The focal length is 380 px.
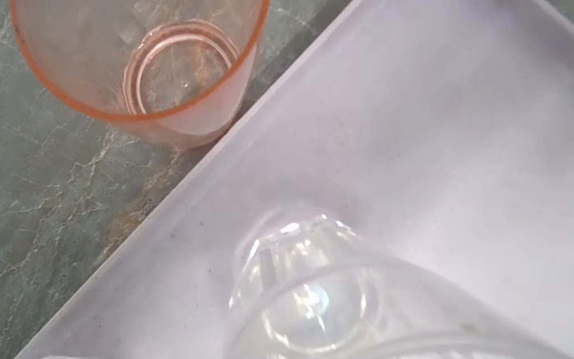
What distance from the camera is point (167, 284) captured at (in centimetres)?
16.2

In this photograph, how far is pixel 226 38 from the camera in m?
0.180

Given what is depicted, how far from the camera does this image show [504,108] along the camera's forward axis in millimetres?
185

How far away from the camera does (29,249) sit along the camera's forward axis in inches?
6.32

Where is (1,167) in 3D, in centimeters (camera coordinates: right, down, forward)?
(-13.9, -0.5, 16.4)

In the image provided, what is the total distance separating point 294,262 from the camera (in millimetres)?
167

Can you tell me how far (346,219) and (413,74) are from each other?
68 mm

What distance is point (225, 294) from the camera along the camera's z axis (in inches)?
6.45

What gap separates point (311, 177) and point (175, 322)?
0.280 feet

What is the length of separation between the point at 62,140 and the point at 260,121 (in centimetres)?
9.6

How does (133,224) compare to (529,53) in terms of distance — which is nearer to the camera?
(133,224)

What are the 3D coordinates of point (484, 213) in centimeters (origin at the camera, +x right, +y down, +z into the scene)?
(8.2, 1.4, 17.9)

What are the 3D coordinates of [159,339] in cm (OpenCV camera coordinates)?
(-5.7, 6.7, 15.9)

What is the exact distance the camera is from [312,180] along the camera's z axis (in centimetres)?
17.4

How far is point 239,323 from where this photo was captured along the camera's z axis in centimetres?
16.4

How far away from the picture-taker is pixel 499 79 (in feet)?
0.612

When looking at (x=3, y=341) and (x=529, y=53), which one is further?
(x=529, y=53)

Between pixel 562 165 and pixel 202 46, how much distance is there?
0.539 ft

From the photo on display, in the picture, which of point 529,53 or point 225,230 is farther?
point 529,53

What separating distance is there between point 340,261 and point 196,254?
0.207ft

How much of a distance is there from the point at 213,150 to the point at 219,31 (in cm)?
5.7
